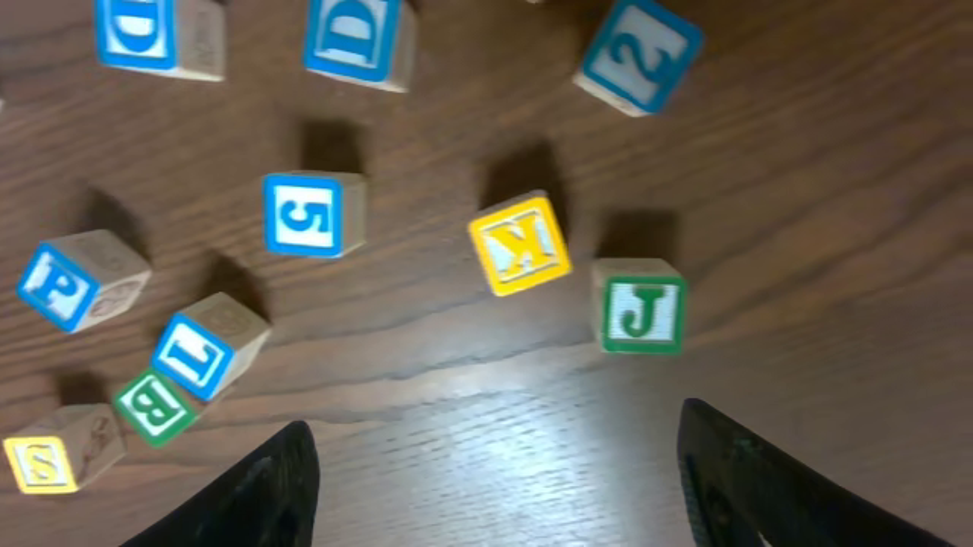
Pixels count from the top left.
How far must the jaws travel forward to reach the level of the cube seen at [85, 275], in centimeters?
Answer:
roughly 11.0 cm
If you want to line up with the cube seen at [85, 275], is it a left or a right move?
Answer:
left
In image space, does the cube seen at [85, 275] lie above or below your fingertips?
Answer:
above
